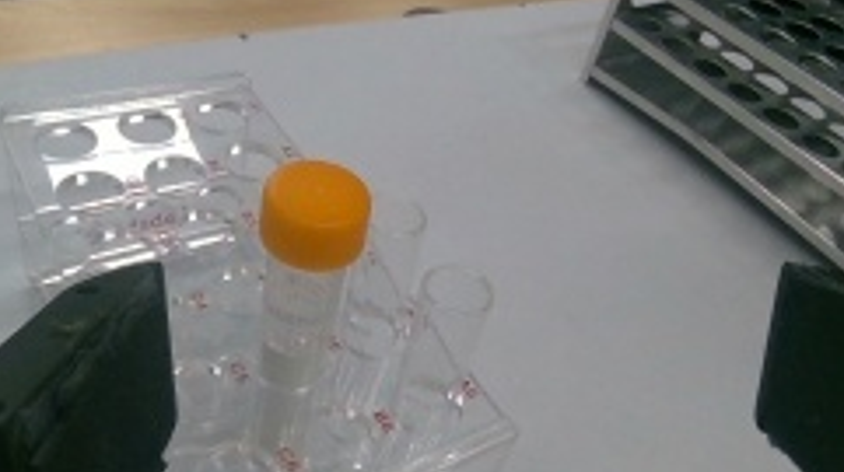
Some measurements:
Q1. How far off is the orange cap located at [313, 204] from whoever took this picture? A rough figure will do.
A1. 14 centimeters

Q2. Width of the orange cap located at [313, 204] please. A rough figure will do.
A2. 2 centimeters

